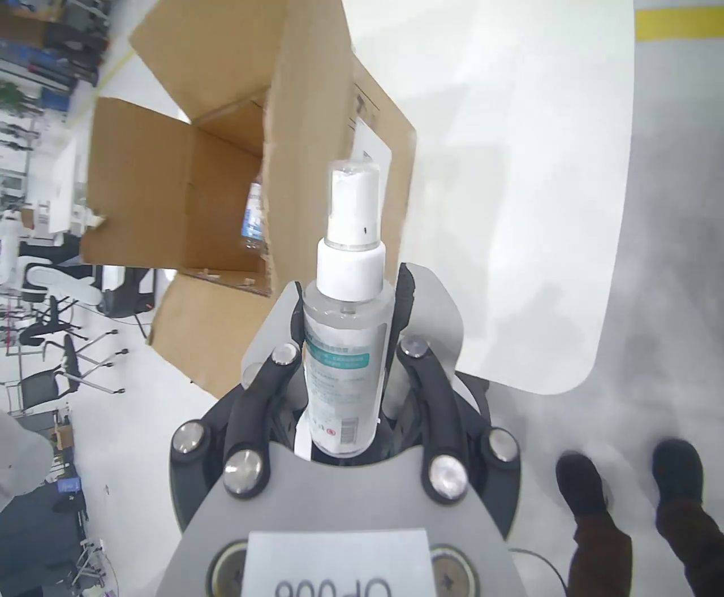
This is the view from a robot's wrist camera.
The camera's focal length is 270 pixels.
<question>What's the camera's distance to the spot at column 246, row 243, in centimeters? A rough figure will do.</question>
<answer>49 centimetres.</answer>
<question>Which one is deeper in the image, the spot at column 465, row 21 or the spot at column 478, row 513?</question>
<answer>The spot at column 465, row 21.</answer>
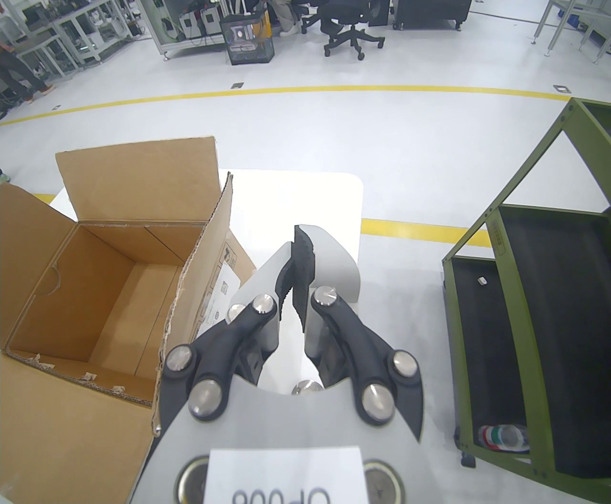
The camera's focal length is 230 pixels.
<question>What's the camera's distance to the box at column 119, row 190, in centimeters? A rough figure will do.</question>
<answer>37 centimetres.</answer>
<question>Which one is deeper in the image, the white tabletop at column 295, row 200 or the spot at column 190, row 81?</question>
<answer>The spot at column 190, row 81.</answer>
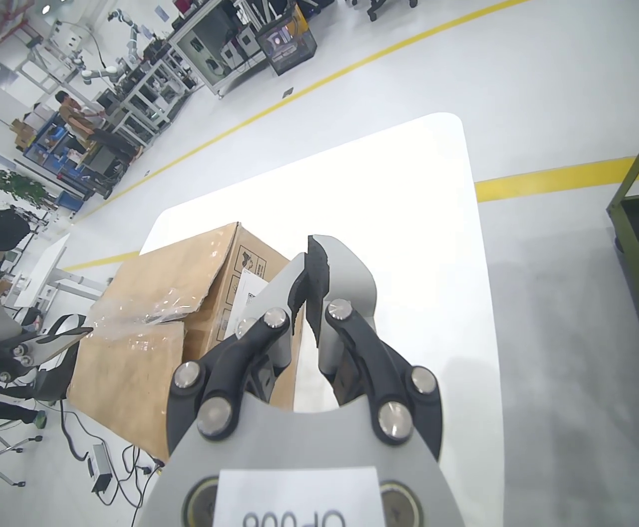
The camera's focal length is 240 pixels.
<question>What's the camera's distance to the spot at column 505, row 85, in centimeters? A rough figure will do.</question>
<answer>106 centimetres.</answer>
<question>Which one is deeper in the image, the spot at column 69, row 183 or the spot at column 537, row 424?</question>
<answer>The spot at column 69, row 183.</answer>
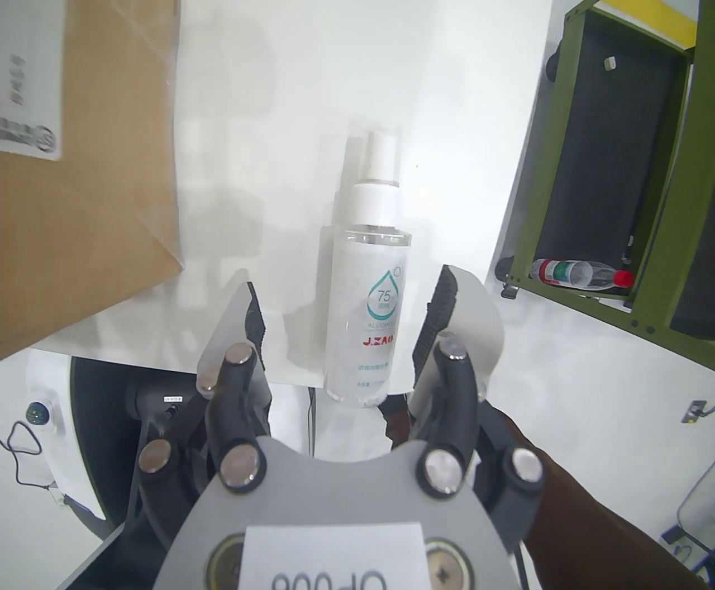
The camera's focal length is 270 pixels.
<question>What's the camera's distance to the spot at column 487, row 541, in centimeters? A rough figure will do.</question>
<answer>5 centimetres.</answer>
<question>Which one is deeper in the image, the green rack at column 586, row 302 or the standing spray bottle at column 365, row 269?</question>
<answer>The green rack.</answer>
